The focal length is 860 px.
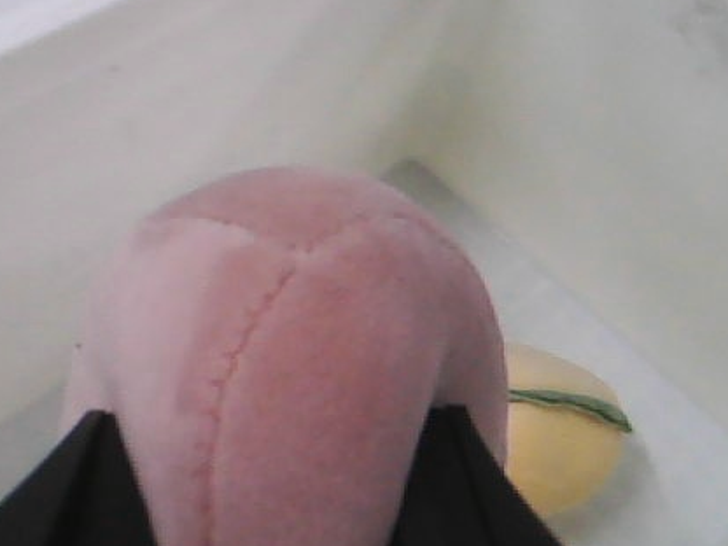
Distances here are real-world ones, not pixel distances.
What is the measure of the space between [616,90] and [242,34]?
0.157 metres

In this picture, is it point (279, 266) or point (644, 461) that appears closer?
point (279, 266)

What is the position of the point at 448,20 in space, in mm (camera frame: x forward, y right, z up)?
(371, 36, 108)

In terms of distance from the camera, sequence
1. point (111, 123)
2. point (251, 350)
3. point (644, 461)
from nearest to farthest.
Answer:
point (251, 350) → point (111, 123) → point (644, 461)

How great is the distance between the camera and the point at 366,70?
36.3 centimetres

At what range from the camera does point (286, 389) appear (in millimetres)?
88

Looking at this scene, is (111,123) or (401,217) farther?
(111,123)

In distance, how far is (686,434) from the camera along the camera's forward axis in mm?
412

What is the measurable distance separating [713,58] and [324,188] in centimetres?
24.9

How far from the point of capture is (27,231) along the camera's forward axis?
260mm

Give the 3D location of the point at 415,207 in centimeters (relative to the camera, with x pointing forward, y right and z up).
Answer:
(11.1, 0.6, 0.8)

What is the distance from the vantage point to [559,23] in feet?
1.162

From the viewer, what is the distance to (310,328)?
9.0 centimetres

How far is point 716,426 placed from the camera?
414 millimetres

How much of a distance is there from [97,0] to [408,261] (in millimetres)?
162

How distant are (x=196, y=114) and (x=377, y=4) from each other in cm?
8.9

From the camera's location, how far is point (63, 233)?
27.5 cm

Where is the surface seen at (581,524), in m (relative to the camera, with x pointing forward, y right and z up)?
(0.395, 0.094, -0.110)

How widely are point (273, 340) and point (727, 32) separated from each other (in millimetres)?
262

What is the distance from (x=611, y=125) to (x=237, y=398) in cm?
30.7

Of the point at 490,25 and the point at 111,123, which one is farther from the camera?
the point at 490,25

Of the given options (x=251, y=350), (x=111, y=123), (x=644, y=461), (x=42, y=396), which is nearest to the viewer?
(x=251, y=350)

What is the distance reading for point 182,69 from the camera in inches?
10.35
